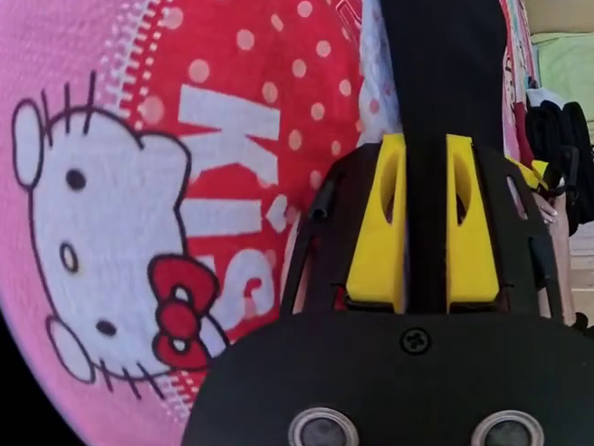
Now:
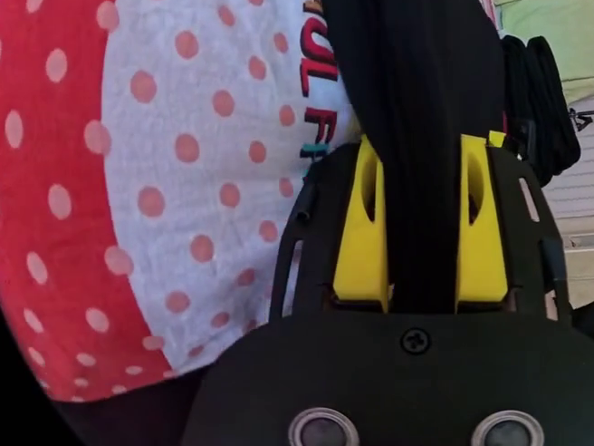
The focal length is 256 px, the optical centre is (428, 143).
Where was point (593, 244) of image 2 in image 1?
out of view
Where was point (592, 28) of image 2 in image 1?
out of view
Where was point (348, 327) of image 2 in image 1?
on the gripper
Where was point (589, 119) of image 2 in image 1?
out of view
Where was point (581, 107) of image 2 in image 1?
out of view
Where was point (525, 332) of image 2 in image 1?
on the gripper
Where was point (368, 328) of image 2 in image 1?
on the gripper
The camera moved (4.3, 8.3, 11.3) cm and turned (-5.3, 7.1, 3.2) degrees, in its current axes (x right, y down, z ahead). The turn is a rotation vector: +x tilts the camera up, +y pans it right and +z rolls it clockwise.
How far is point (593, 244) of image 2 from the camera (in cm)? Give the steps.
Same point in image 1: out of view, so can't triangulate
Depth ~ 180.6 cm
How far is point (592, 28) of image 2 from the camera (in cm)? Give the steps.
Same point in image 1: out of view, so can't triangulate
Depth ~ 212.6 cm
